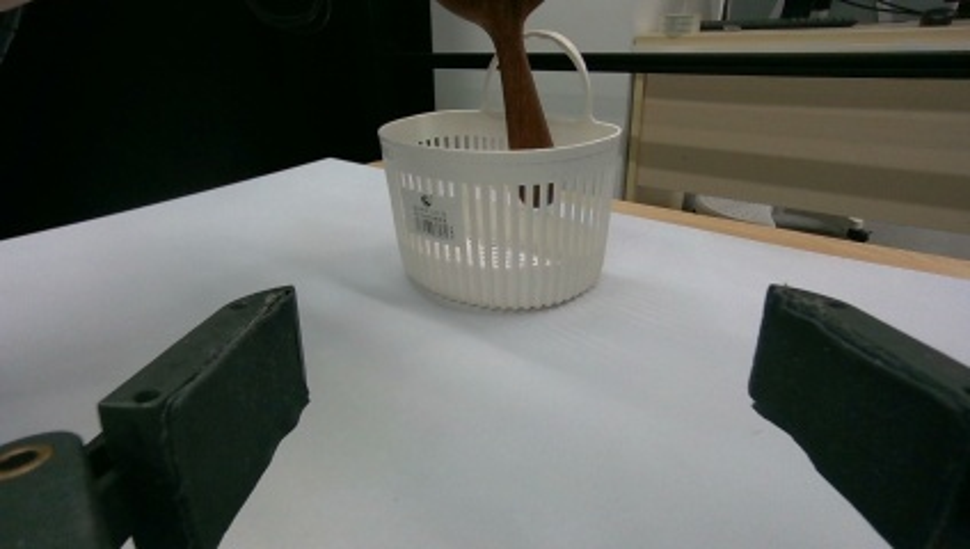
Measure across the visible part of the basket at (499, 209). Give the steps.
Actual span ~ 16.0 cm
Edges: (398, 247), (617, 128)
Span in pixels = sqrt((617 - 398)**2 + (247 - 128)**2) = 249 px
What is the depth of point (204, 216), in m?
0.500
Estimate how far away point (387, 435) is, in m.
0.219
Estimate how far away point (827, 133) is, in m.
1.179
